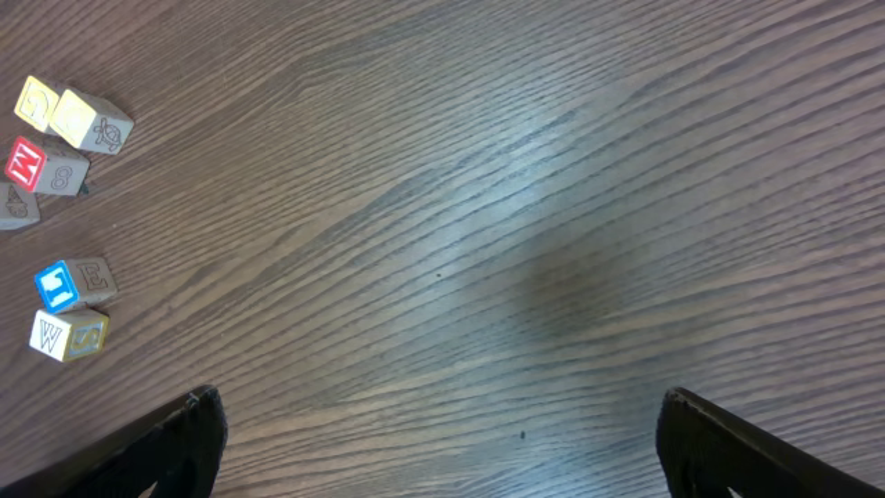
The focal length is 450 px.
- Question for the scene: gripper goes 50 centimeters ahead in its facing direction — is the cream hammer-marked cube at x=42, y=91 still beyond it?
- Nope
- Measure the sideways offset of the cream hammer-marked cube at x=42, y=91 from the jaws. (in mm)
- Best guess: 270 millimeters left.
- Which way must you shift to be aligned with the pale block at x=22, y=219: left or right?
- Left, no doubt.
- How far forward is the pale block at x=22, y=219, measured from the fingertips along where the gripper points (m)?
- It's 0.240 meters.
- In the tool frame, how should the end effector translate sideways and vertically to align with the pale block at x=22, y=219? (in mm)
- Move 316 millimeters left and 49 millimeters down.
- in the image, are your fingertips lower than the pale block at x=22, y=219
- Yep.
